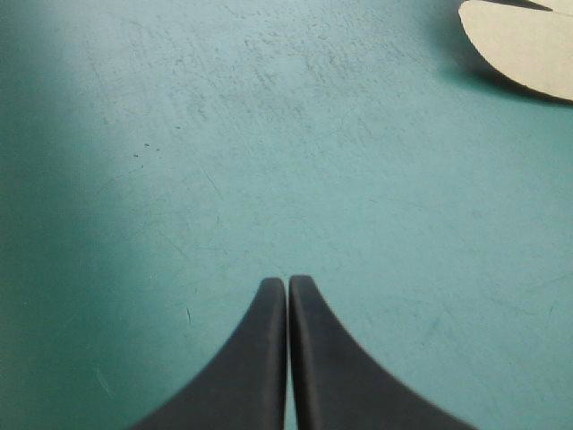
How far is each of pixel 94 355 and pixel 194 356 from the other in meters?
0.056

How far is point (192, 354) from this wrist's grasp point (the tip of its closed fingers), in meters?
0.155

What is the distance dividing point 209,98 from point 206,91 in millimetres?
11

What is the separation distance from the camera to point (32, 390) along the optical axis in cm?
23.7

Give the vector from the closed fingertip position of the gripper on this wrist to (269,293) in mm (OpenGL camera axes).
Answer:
(-5, 8, 15)

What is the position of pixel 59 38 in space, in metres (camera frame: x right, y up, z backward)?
(-0.218, 0.151, -0.436)

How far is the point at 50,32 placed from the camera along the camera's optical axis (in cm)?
44.1

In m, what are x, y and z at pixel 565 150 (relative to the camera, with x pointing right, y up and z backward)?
(0.234, 0.035, -0.371)

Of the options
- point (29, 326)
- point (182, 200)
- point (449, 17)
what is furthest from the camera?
point (449, 17)

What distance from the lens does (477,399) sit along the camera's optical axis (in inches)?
9.64

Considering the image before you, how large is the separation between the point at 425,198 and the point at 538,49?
0.237 metres

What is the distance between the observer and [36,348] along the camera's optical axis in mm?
251

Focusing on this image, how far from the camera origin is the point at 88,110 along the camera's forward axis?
1.227ft

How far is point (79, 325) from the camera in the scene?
0.260 meters

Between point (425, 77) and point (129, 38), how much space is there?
29.1 cm

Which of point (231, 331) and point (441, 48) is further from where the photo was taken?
point (441, 48)

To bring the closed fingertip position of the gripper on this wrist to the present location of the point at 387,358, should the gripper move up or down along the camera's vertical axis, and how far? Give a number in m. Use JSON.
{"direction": "down", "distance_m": 0.064}

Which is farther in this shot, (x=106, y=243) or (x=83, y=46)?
(x=83, y=46)

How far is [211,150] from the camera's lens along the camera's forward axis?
0.351 m

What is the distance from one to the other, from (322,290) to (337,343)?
0.659 ft

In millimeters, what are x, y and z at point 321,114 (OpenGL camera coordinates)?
(34, 69, -385)

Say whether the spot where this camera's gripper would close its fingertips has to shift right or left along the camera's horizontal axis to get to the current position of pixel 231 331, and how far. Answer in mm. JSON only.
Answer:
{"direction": "left", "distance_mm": 32}

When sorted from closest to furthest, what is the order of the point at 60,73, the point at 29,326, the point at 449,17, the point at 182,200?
the point at 29,326 → the point at 182,200 → the point at 60,73 → the point at 449,17

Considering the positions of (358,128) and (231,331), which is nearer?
(231,331)

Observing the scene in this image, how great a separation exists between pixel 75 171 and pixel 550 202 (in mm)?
355

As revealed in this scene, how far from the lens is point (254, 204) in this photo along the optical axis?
1.049 ft

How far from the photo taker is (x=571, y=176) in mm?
354
